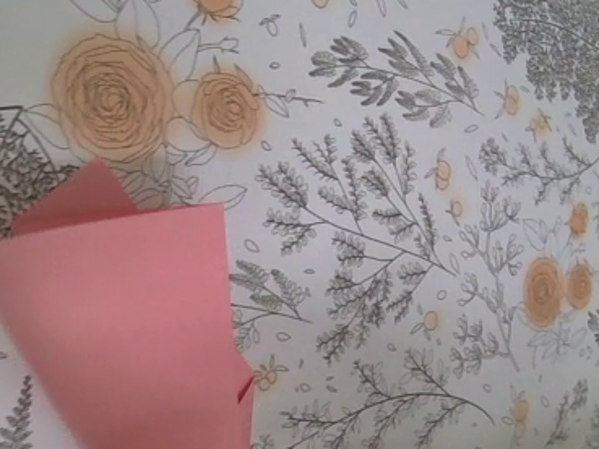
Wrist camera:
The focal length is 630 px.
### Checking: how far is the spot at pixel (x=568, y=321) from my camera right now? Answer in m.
0.374 m

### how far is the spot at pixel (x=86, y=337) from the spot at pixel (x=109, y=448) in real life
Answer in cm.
3.5 cm

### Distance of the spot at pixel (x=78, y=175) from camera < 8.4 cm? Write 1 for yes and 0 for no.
0

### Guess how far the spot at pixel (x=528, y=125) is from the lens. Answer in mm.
346 mm

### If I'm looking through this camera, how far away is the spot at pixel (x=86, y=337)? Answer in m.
0.168 m

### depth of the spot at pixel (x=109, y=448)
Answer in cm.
17.6 cm

